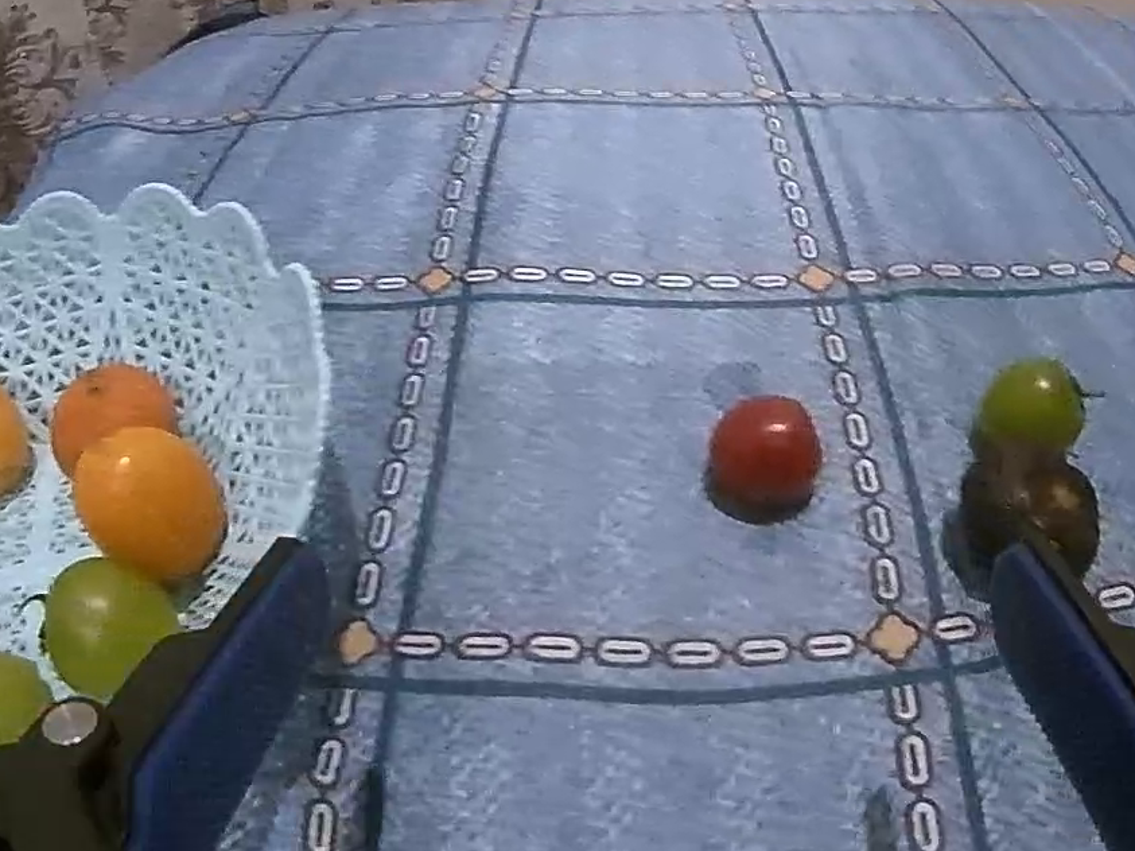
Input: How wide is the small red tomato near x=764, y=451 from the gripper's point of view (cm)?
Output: roughly 2.7cm
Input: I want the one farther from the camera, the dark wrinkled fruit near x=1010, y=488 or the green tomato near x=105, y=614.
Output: the dark wrinkled fruit
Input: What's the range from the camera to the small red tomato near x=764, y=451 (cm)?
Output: roughly 19.9cm
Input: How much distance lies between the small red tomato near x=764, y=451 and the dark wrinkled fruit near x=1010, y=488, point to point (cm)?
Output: roughly 6.1cm
